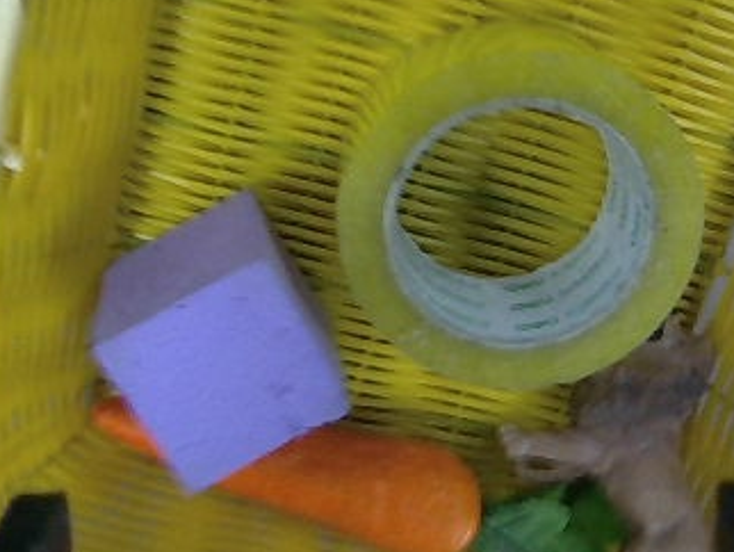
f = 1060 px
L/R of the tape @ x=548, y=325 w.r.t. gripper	right
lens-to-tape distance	0.341 meters
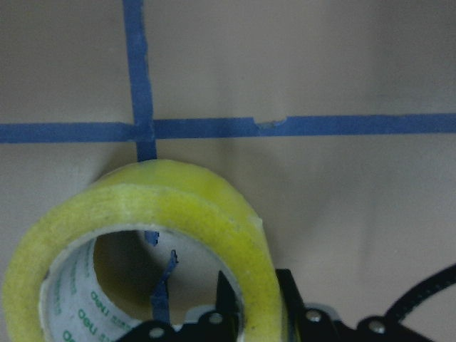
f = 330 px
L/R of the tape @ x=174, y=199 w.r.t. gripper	left
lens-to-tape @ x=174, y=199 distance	0.117 meters
